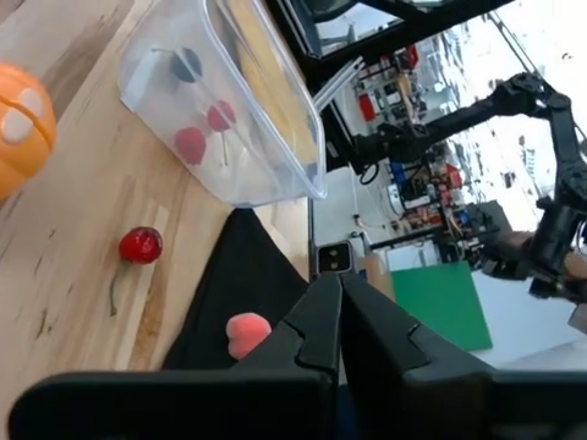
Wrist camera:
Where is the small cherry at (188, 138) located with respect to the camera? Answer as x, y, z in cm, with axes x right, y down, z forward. (-8.5, -6.0, 27.8)
